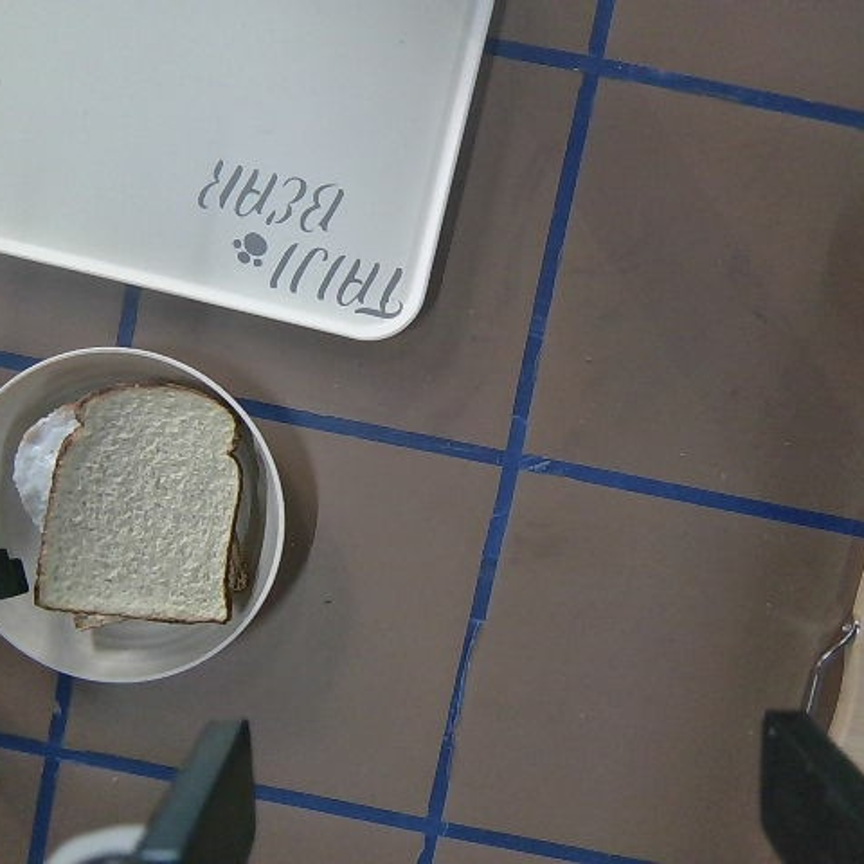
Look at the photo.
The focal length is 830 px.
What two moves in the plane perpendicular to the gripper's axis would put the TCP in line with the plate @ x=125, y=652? left by 208 mm, down by 111 mm
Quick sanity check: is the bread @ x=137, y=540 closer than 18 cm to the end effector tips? no
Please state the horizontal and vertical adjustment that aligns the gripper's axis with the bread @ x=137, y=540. left by 188 mm, down by 35 mm
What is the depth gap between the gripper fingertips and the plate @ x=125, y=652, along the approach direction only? about 347 mm
